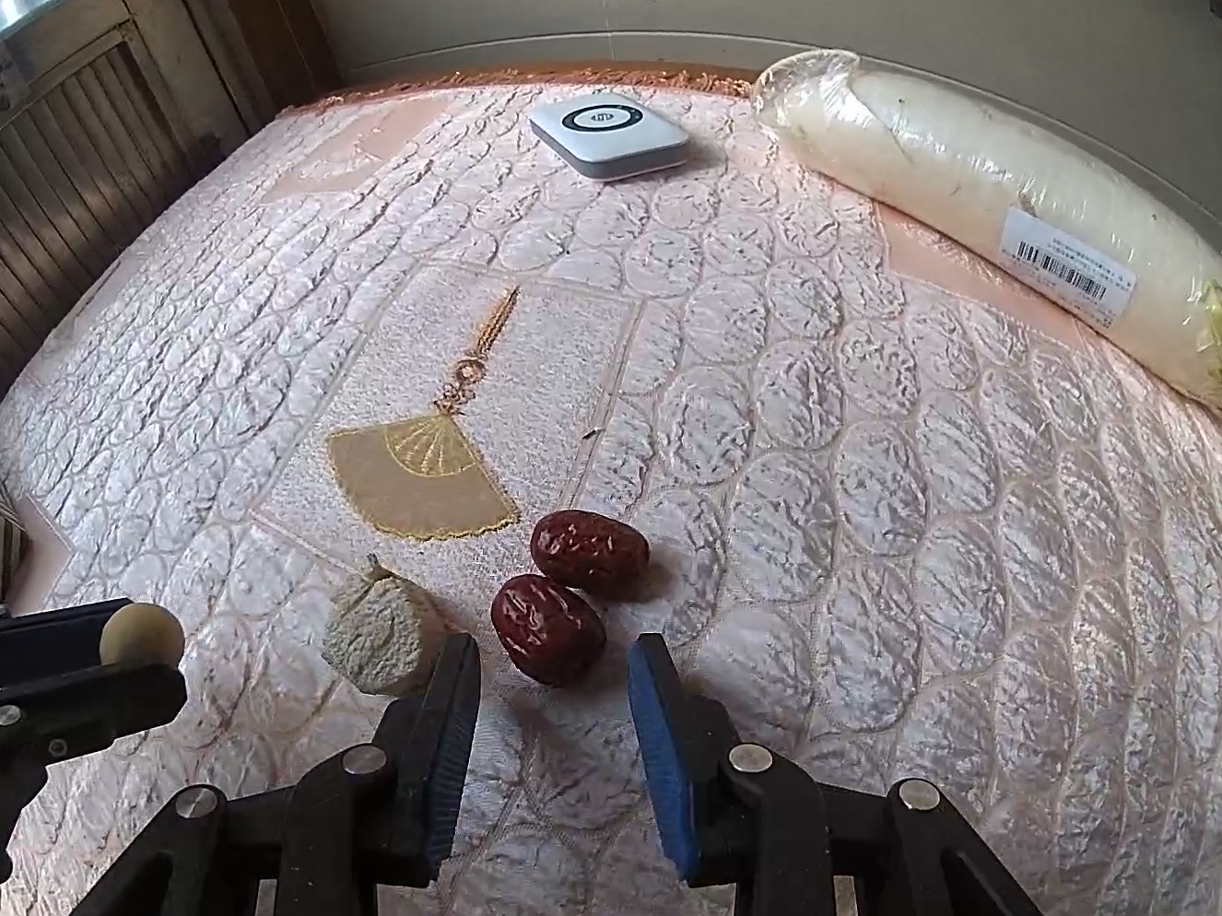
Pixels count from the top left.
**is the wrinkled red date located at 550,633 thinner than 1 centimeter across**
No.

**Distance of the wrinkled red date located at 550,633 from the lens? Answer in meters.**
Maybe 0.120 meters.

